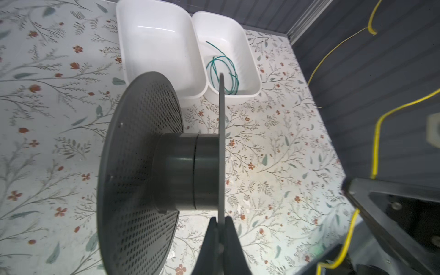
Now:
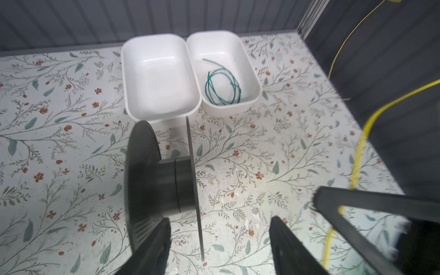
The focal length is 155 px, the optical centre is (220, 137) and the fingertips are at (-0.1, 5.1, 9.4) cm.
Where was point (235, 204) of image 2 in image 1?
[229, 191]
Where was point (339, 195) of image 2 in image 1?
[368, 183]
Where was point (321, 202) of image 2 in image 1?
[353, 188]
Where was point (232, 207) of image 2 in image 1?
[227, 193]
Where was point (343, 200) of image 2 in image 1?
[371, 187]
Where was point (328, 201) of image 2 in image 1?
[359, 187]
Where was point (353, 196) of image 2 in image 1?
[379, 184]
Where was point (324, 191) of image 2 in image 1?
[356, 179]
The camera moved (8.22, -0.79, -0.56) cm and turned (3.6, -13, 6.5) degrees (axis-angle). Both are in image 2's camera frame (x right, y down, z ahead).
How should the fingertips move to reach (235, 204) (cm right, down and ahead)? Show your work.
Same point in image 1: (229, 191)
Lens distortion: small
Without the rotation = (229, 191) rotated by (-3.6, 13, -6.5) degrees = (273, 201)
Shift in x = 273 - 235 = 38 px
Pixels from centre = 273 - 220 = 53 px
Depth = (focal length * move right - pixels from centre * move ahead) / shift = (155 * 8.22 - 53 * (-0.56)) / 38 = (1274.1 - (-29.68)) / 38 = 1303.78 / 38 = 34.3 cm
Right of the camera ~ 3.4 cm
Down from the camera ~ 13.8 cm
Offset = (right, down, depth) - fingertips = (3.4, 13.8, 34.3) - (-0.1, 5.1, 9.4) = (3.5, 8.7, 24.9) cm
Between the fingers? no
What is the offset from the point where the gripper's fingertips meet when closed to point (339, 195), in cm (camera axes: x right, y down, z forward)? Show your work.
Same point in image 1: (368, 183)
Lens distortion: small
Without the rotation = (368, 183) rotated by (-3.6, 13, -6.5) degrees = (468, 185)
Shift in x = 468 - 339 = 129 px
Pixels from centre = 468 - 220 = 248 px
Depth = (focal length * move right - pixels from centre * move ahead) / shift = (155 * 8.22 - 248 * (-0.56)) / 129 = (1274.1 - (-138.88)) / 129 = 1412.98 / 129 = 11.0 cm
Right of the camera ~ 8.5 cm
Down from the camera ~ 3.8 cm
Offset = (right, down, depth) - fingertips = (8.5, 3.8, 11.0) - (-0.1, 5.1, 9.4) = (8.6, -1.3, 1.6) cm
Between the fingers? no
